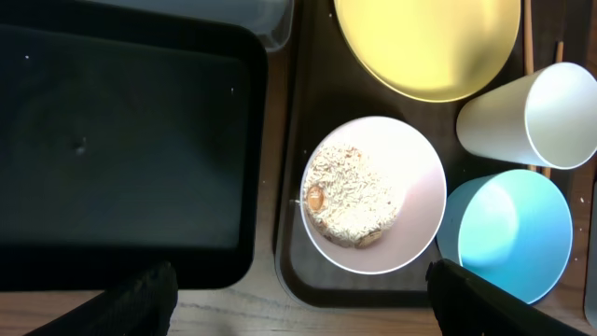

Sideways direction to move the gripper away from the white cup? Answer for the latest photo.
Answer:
Left.
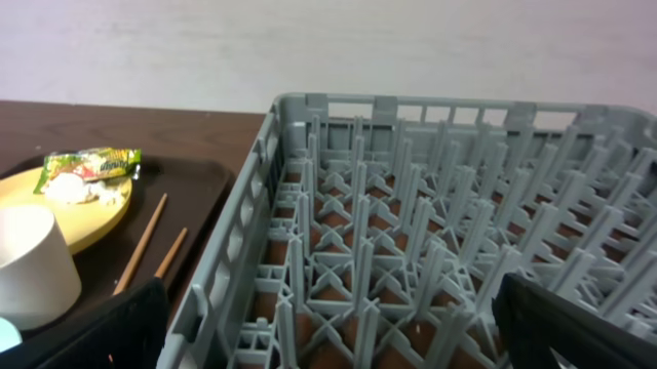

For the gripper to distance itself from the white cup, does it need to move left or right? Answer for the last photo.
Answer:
Right.
